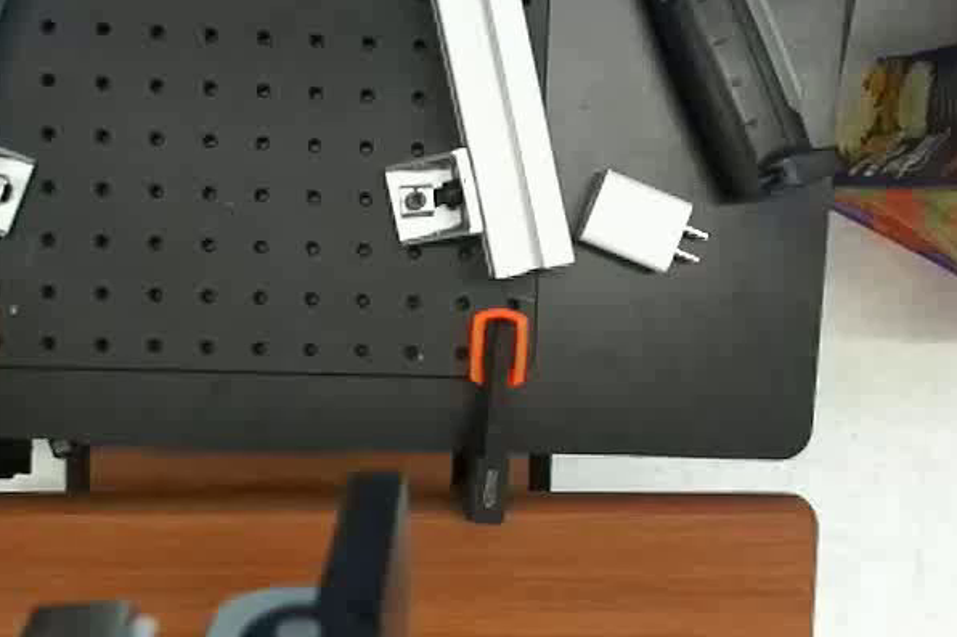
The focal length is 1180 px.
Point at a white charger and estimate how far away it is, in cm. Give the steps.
Location: (636, 219)
Edge pixels: (589, 202), (683, 243)
Apparent size = sqrt((683 - 589)^2 + (243 - 202)^2) = 103 px
True size ≈ 5.2 cm
Distance from the camera = focal length * true size / apparent size = 1180 * 5.2 / 103 = 59.6 cm
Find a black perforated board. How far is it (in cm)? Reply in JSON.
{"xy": [215, 74], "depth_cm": 57.4}
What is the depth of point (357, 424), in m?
0.60
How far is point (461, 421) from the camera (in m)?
0.61
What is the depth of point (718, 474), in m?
1.44
